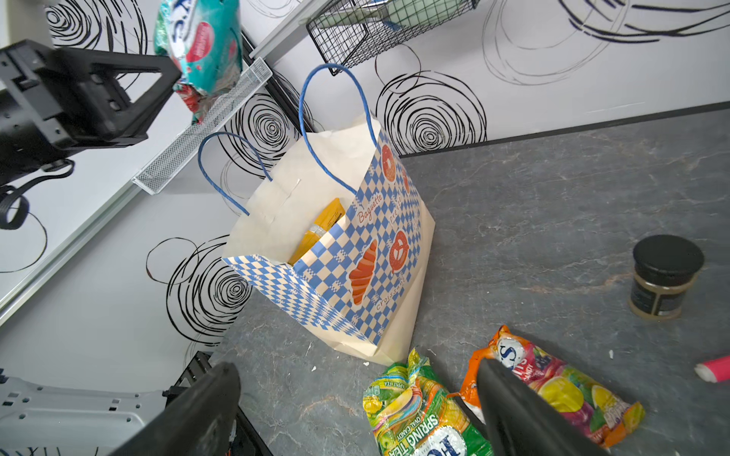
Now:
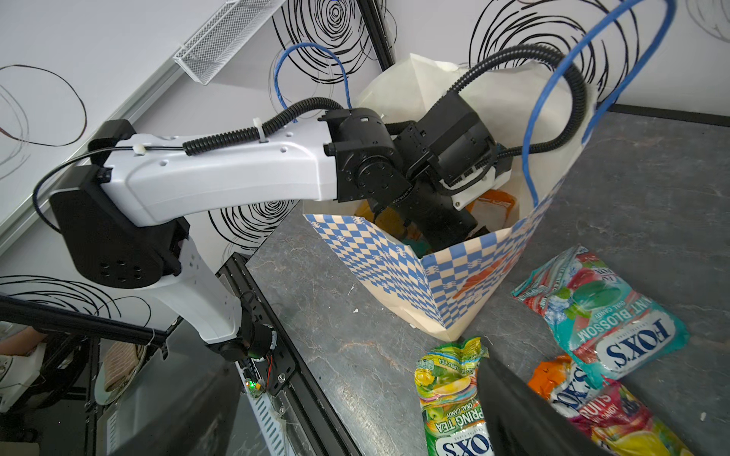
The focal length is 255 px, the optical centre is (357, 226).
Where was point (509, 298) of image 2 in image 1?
[442, 307]
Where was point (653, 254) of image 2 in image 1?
[536, 233]
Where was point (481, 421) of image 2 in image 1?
[432, 432]
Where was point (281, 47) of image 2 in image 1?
[229, 158]
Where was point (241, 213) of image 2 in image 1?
[202, 307]
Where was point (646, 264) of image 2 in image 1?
[534, 242]
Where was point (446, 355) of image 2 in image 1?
[391, 376]
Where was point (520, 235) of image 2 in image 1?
[381, 224]
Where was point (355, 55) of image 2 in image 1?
hidden
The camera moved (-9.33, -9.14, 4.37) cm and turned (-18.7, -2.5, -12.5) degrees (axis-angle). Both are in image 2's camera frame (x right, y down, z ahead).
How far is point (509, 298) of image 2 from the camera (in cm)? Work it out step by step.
Same point in image 1: (442, 307)
Lens distortion: small
With the camera's turn undone = (442, 307) rotated by (18.7, 2.5, 12.5) degrees = (439, 239)
Shift in x = 439 - 509 = -70 px
Pixels from centre = 439 - 357 = 82 px
Depth = (focal length * move right - pixels from centre * move ahead) / shift = (255 * (-9.33) - 82 * 4.37) / (-70) = (-2379.15 - 358.34) / (-70) = -2737.49 / (-70) = 39.1 cm
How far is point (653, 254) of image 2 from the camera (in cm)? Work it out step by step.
Same point in image 1: (536, 233)
Lens distortion: small
With the camera's turn undone = (536, 233) rotated by (18.7, 2.5, 12.5) degrees = (560, 190)
Shift in x = 560 - 653 = -93 px
Pixels from centre = 560 - 357 = 203 px
Depth = (focal length * move right - pixels from centre * move ahead) / shift = (255 * (-9.33) - 203 * 4.37) / (-93) = (-2379.15 - 887.11) / (-93) = -3266.26 / (-93) = 35.1 cm
